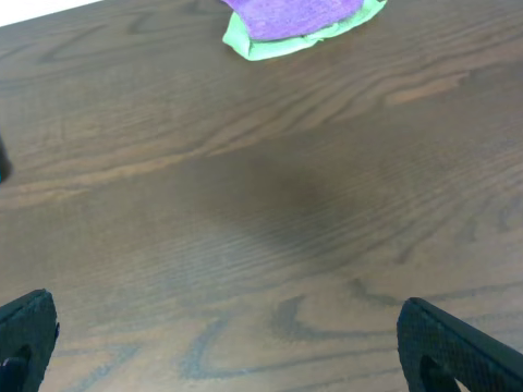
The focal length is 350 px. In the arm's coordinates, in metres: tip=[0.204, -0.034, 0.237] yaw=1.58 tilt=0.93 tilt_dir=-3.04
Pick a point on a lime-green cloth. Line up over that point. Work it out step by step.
Lime-green cloth: pixel (255, 49)
Going straight down, the gripper lands at: (256, 366)
Error right in the image ≈ 0.012 m
Error up in the image ≈ 0.383 m
Image right, in the arm's axes = (cos(yaw), sin(yaw)) = (cos(1.58), sin(1.58)) = (-0.009, 1.000)
Image up, in the arm's axes = (-sin(yaw), cos(yaw)) = (-1.000, -0.009)
Move = error right × image right + error up × image up = 0.012 × (-0.009, 1.000) + 0.383 × (-1.000, -0.009) = (-0.383, 0.009) m
Target = tip + move = (0.204, -0.034) + (-0.383, 0.009) = (-0.179, -0.025) m
Length of the move = √((-0.383)² + 0.009²) = 0.383 m
Already lined up (within 0.02 m)? 0.383 ≥ 0.02, so no
